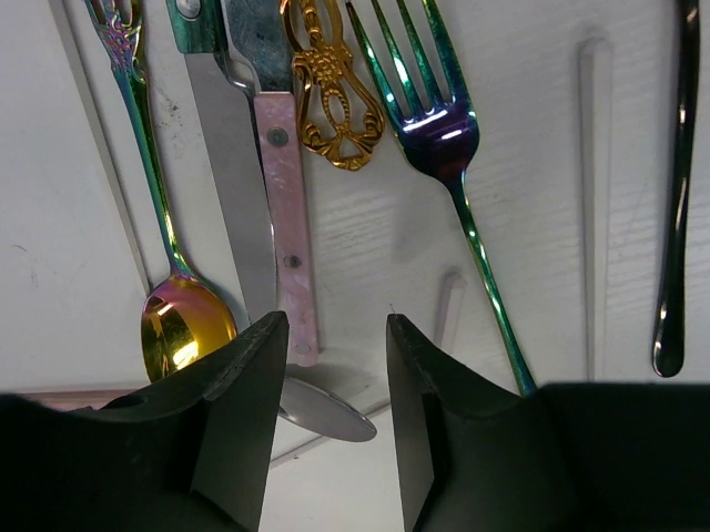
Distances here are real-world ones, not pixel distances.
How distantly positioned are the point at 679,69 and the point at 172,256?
0.560 ft

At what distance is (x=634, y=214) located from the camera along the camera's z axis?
0.465 ft

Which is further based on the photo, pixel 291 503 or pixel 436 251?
pixel 291 503

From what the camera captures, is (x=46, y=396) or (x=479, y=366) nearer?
(x=479, y=366)

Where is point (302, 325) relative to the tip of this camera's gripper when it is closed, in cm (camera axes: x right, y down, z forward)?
(-1.5, 0.5, 3.0)

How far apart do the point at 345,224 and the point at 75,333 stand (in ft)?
0.466

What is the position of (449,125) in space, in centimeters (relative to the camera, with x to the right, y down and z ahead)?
(2.9, -4.3, 12.6)

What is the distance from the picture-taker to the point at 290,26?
0.114 m

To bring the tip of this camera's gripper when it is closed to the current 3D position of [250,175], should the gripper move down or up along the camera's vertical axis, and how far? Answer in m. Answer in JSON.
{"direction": "up", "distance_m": 0.049}

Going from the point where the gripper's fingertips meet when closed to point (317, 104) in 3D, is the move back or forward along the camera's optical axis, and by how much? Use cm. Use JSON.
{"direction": "back", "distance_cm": 2.3}

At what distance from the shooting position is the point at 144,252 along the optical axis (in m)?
0.167

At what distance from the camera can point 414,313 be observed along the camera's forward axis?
17.6 centimetres

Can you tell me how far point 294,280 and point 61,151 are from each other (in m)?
0.090

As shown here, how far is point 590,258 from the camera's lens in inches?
6.05

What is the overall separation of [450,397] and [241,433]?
0.046 metres

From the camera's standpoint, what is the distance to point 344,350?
0.635ft

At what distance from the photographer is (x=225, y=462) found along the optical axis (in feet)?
0.263

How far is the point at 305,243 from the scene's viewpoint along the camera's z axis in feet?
0.503

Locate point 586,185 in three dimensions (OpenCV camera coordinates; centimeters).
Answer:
(7.5, -2.8, 13.7)

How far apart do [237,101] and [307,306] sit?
3.12 inches

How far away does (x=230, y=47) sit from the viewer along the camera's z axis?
11.9 cm

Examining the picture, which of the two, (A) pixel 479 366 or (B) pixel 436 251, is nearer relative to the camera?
(B) pixel 436 251

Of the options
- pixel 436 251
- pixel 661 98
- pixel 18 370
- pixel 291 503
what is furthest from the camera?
pixel 291 503

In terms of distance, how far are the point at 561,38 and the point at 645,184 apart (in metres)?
0.055

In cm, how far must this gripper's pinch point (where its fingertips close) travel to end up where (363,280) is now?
2.5

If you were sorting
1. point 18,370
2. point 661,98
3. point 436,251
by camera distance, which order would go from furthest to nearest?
1. point 18,370
2. point 436,251
3. point 661,98

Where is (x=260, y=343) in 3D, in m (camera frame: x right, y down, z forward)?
(-0.023, 0.018, 0.112)
